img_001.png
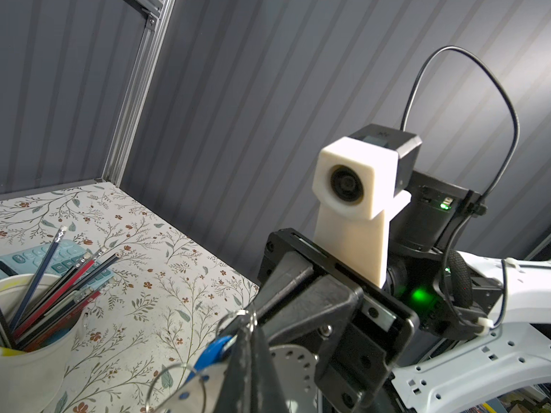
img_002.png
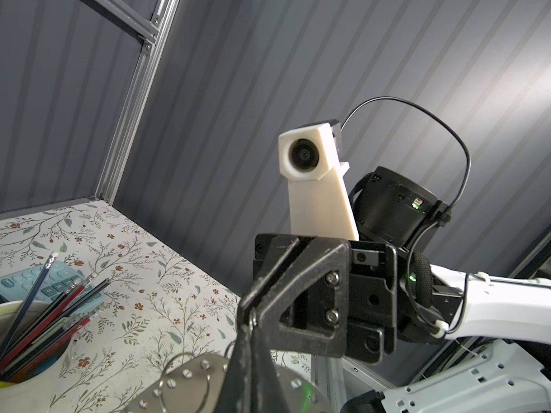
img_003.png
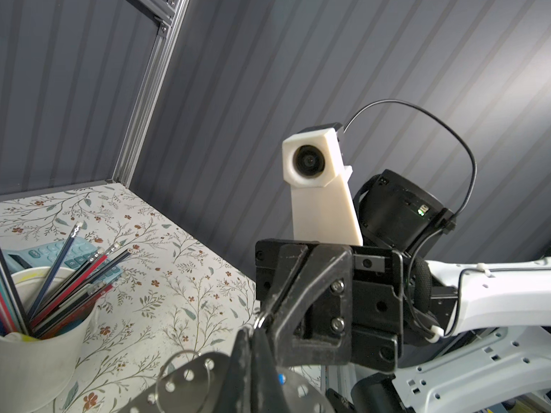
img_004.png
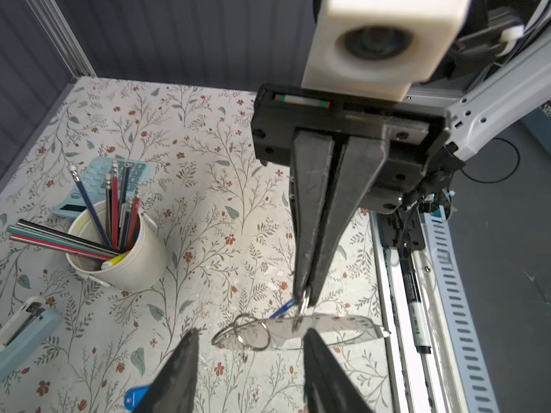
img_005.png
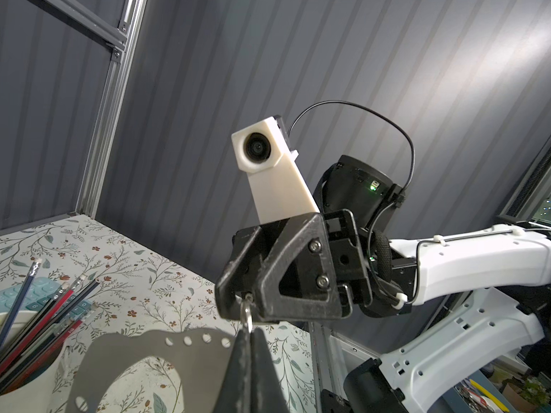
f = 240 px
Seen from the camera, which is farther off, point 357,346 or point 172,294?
Point 357,346.
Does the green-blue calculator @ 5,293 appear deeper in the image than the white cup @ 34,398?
Yes.
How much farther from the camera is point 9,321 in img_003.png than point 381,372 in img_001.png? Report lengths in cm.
6.7 cm.
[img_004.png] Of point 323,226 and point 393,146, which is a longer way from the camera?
Point 393,146.
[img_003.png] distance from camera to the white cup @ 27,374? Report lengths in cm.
20.9 cm.
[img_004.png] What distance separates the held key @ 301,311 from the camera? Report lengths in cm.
12.4 cm.
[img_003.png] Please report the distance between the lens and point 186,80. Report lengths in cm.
64.0 cm.
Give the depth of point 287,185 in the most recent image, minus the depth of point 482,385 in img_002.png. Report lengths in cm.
-15.6 cm.
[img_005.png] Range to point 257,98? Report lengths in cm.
60.6 cm.
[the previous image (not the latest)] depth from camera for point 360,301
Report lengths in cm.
39.5 cm.
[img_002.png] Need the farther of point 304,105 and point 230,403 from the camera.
Point 304,105.
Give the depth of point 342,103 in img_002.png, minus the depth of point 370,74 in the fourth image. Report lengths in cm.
49.9 cm.
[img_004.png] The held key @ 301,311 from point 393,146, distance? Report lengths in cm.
9.9 cm.
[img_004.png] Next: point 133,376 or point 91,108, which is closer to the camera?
Point 133,376.
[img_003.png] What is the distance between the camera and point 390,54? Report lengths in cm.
54.9 cm.
